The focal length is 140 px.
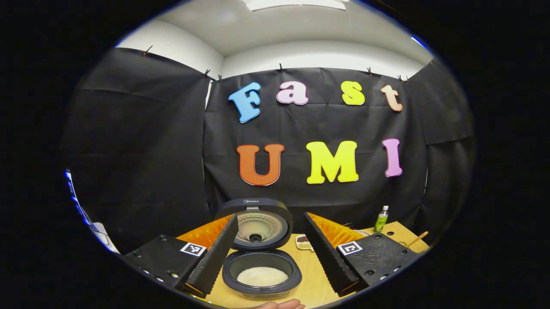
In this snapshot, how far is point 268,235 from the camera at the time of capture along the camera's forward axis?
1.139 ft

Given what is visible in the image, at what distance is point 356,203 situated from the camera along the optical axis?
2.388 ft

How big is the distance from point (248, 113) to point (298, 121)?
1.165ft

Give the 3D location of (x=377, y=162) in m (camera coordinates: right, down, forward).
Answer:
(0.678, 0.052, 0.712)

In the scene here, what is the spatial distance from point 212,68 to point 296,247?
7.480ft

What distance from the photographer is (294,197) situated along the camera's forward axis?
2.663 feet

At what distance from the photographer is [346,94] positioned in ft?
2.566

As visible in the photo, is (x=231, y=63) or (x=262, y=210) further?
(x=231, y=63)

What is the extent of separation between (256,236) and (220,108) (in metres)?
0.970

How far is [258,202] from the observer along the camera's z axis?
30.5 centimetres

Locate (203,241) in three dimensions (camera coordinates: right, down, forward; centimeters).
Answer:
(-5.6, 7.7, 7.7)

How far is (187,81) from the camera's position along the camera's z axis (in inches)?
27.55

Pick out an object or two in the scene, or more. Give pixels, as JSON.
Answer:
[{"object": "rice cooker", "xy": [262, 274]}]

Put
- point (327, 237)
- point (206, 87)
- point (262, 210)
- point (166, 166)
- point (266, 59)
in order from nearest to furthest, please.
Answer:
1. point (327, 237)
2. point (262, 210)
3. point (166, 166)
4. point (206, 87)
5. point (266, 59)

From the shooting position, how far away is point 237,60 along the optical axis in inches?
57.46

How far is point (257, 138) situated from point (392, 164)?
0.949 metres

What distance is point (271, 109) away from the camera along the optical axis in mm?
878

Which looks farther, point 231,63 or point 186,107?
point 231,63
